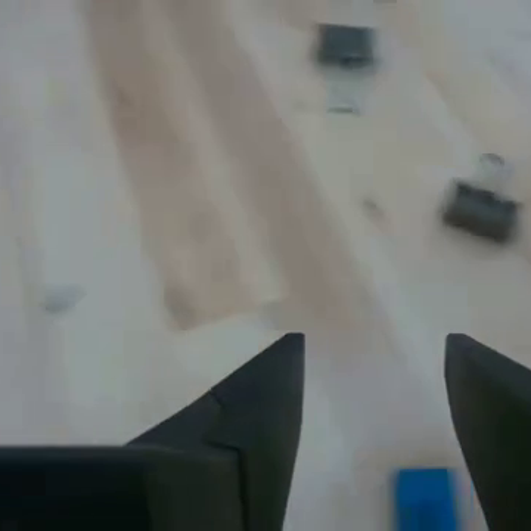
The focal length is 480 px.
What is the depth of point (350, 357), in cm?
19.5
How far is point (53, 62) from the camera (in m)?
0.267
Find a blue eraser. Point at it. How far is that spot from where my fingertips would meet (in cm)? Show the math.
Where the fingertips would meet: at (377, 350), depth ≈ 10.9 cm
Blue eraser: at (425, 506), depth ≈ 16.5 cm
Ahead = object depth - fingertip depth = 16.5 - 10.9 = 5.6 cm
Right of the fingertips ≈ 2.2 cm
Down from the fingertips ≈ 6.4 cm
Total distance = √(ahead² + right² + down²) = √(5.6² + 2.2² + 6.4²) = 8.8 cm
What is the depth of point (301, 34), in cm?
29.6
